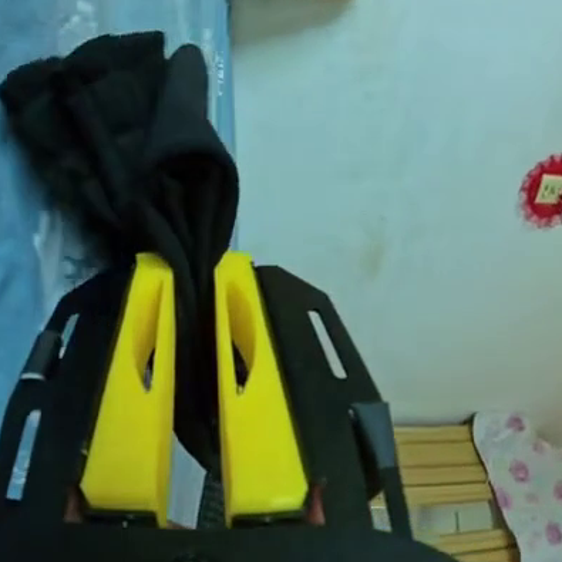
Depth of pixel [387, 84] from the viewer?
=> ~1.23 meters.
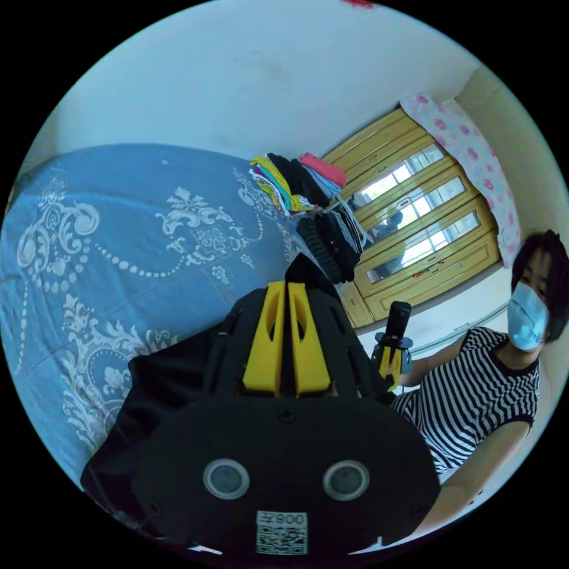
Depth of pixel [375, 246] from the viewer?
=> ~1.77 meters.
